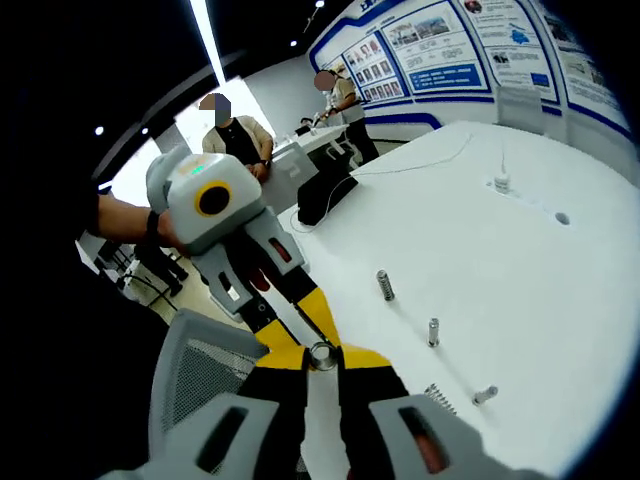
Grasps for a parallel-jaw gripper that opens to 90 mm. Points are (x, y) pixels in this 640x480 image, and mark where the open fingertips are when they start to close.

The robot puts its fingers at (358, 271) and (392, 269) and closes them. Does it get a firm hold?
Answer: No

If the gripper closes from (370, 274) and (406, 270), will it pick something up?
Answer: No

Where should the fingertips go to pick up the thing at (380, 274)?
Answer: [[367, 287], [405, 286]]

